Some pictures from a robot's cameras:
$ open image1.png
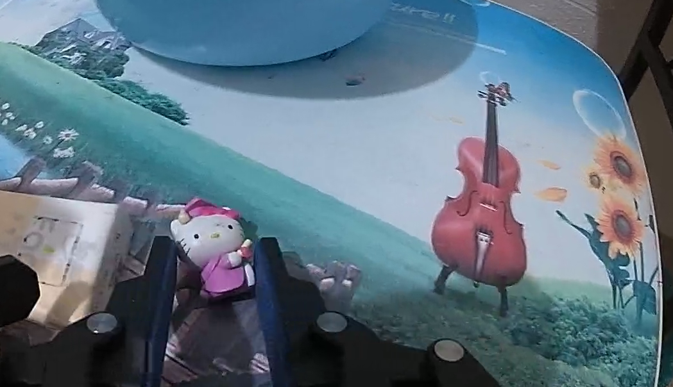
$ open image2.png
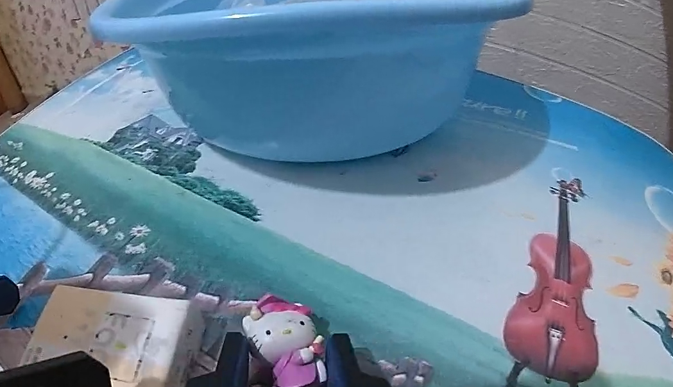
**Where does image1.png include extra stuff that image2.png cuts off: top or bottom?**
bottom

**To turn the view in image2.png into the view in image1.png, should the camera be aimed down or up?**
down

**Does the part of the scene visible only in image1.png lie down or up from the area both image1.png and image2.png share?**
down

